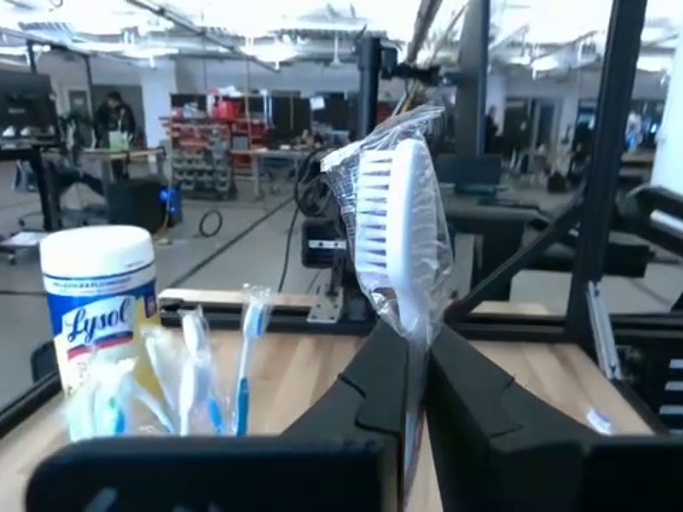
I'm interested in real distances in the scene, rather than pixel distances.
The spot at pixel 497,192 and the spot at pixel 477,185 are 7 cm apart.
Of the spot at pixel 300,323 and the spot at pixel 477,185, the more distant from the viewpoint is the spot at pixel 477,185.
Checking the spot at pixel 329,219 against the spot at pixel 140,29, the one with less depth is the spot at pixel 329,219.
The estimated depth of the spot at pixel 144,138 from the camera is 489 cm.
The camera depth at the spot at pixel 497,192 is 131 cm.
The z-distance from the camera to the spot at pixel 561,416 is 6 cm.
